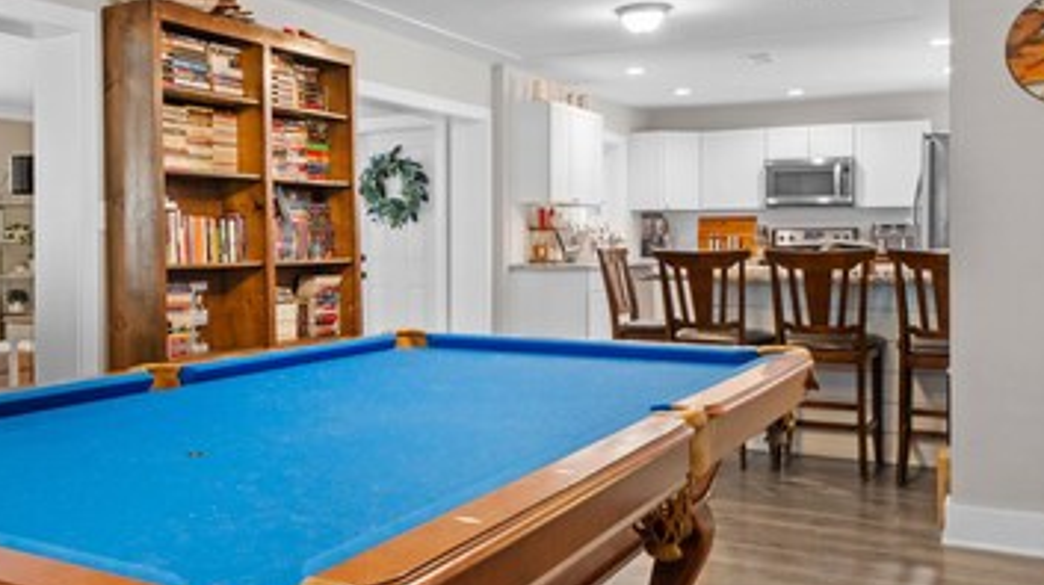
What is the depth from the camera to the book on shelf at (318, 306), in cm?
488.1
